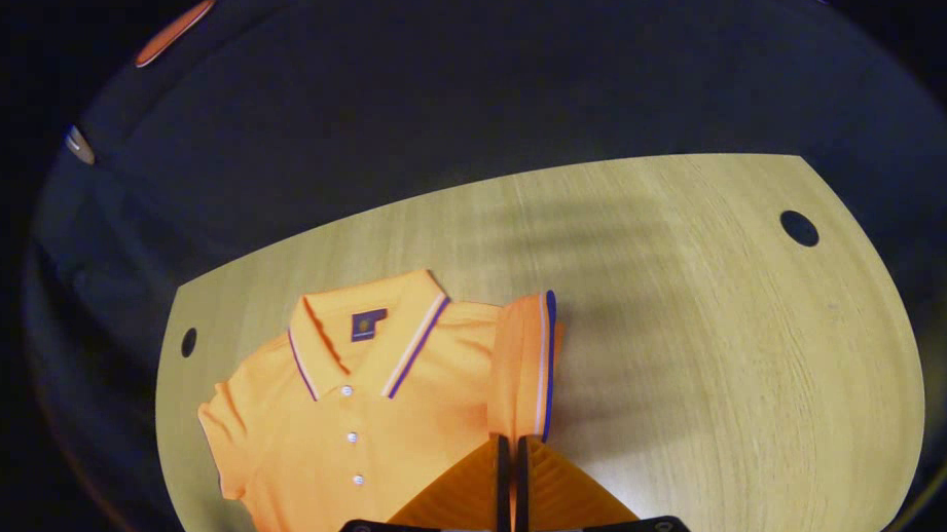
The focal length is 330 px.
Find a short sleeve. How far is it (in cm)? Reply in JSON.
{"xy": [510, 419], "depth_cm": 14.7}
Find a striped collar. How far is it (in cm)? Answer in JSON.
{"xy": [409, 296], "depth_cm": 28.1}
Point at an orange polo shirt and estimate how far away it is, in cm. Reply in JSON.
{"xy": [401, 373], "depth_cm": 25.3}
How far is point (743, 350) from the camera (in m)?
0.22
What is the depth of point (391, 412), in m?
0.24
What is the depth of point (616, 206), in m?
0.31
